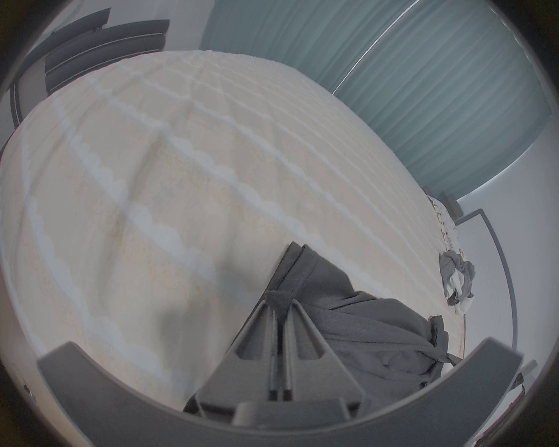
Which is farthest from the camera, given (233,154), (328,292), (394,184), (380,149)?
(380,149)

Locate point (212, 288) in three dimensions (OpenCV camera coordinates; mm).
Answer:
(-46, 44, 94)

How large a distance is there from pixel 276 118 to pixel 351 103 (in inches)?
50.36

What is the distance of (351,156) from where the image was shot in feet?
1.042

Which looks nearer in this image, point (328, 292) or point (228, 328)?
point (228, 328)

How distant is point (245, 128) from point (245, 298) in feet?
0.658

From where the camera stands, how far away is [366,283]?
0.165 m

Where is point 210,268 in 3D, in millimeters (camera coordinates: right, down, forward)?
(-48, 31, 98)

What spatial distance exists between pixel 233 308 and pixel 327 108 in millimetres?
636

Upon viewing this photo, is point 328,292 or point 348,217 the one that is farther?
point 348,217

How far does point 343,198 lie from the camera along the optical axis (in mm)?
216

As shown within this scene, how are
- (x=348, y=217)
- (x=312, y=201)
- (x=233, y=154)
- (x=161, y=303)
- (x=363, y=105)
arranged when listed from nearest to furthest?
1. (x=161, y=303)
2. (x=233, y=154)
3. (x=312, y=201)
4. (x=348, y=217)
5. (x=363, y=105)

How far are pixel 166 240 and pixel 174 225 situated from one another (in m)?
0.012

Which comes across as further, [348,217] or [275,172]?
[348,217]

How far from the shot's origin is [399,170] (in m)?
0.635

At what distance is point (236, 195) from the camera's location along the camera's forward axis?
132 mm

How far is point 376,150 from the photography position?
521 mm

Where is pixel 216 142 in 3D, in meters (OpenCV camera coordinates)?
(-0.069, -0.090, 0.146)

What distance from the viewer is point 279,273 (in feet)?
0.378

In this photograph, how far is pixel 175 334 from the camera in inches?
2.75

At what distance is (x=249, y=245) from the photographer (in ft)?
0.393

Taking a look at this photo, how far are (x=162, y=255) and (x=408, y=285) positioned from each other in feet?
1.186

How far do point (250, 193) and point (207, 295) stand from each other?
9.5cm
